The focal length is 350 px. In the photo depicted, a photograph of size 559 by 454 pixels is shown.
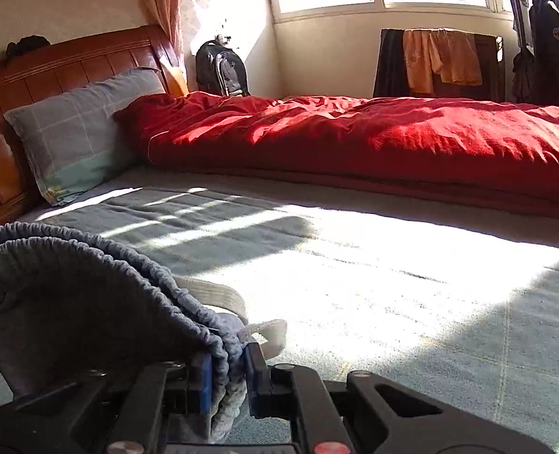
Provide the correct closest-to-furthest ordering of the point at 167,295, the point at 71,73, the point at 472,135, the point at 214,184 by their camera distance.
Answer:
the point at 167,295, the point at 472,135, the point at 214,184, the point at 71,73

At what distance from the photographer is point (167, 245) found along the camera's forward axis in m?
0.582

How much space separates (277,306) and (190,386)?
331 millimetres

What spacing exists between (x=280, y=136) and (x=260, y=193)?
0.499ft

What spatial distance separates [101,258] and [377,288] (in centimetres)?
35.3

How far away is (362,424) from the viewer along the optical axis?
6.9 centimetres

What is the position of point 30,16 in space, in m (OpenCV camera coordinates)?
(-0.879, -0.847, 0.888)

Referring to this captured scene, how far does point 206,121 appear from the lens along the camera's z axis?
3.284 feet

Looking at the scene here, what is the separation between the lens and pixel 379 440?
2.34 inches

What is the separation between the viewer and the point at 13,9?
2.696ft

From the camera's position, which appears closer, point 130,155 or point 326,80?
point 130,155

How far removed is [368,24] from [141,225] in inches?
80.85

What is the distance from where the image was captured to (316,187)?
2.397 feet

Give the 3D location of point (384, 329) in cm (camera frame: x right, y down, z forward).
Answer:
(11.4, 10.6, 35.1)

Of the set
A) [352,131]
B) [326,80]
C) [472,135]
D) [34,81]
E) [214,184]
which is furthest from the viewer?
[326,80]

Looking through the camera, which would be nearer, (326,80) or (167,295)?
(167,295)

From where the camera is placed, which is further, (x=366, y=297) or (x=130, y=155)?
(x=130, y=155)

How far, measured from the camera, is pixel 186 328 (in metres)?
0.118

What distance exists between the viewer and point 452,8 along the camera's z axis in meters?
1.659

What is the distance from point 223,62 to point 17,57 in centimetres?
104.7

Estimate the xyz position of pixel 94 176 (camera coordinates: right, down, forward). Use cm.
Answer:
(-59.5, -18.0, 102.2)

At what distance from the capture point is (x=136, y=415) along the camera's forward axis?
0.059 metres

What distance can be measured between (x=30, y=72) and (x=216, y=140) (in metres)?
0.770
